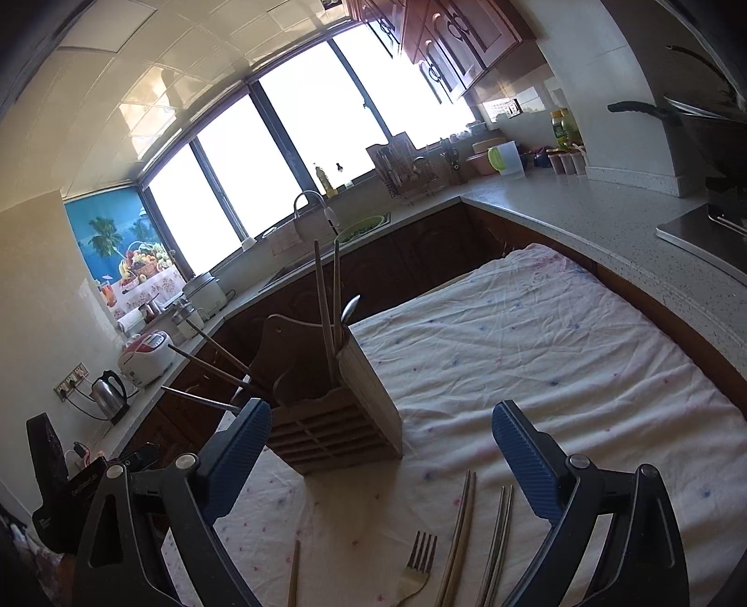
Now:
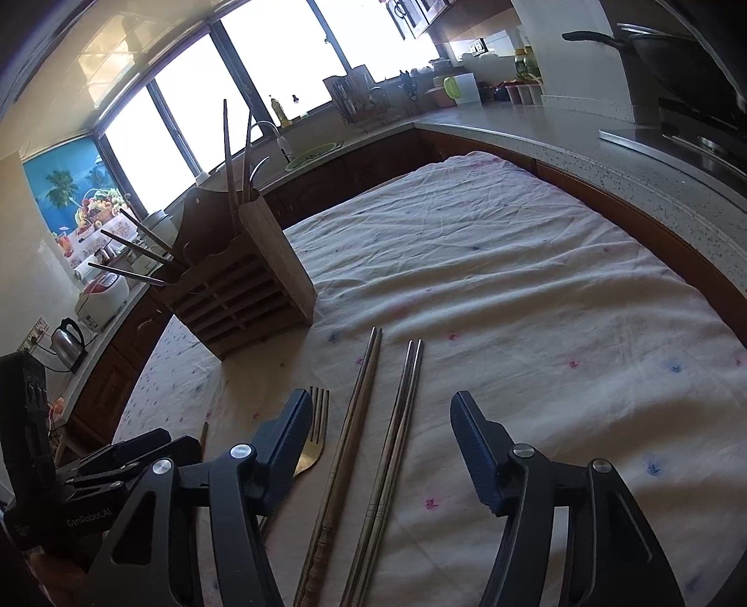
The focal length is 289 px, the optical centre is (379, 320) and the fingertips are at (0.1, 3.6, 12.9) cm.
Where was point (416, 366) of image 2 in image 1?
[509, 510]
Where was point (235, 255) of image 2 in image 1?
[333, 404]
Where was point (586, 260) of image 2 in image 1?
[649, 396]
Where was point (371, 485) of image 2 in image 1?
[474, 603]
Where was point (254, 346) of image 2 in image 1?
[341, 470]
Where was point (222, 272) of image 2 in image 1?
[318, 415]
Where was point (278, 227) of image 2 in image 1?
[370, 368]
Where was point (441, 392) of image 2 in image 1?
[530, 532]
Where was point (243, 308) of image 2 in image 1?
[336, 444]
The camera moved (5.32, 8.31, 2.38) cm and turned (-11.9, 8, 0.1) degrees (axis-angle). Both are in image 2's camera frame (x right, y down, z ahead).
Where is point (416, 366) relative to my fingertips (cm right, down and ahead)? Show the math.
Same point in image 1: (509, 510)
Lens distortion: too large to triangulate
Depth by eye ≈ 20.1 cm
Right of the camera ≈ 2.7 cm
Down from the camera ≈ 3.3 cm
Offset = (right, down, depth) − fingertips = (2.7, 3.3, 20.1) − (0.1, 3.6, 12.9) = (2.6, -0.3, 7.2) cm
Would closing now pinch that exact spot? no
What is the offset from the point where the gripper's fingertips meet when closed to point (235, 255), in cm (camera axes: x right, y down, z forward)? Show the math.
Same point in image 1: (333, 404)
Lens distortion: too large to triangulate
Depth by eye ≈ 23.4 cm
Right of the camera ≈ -13.1 cm
Down from the camera ≈ -5.9 cm
Offset = (right, down, depth) − fingertips = (-13.1, -5.9, 23.4) − (0.1, 3.6, 12.9) = (-13.2, -9.5, 10.5) cm
Would closing now pinch that exact spot? no
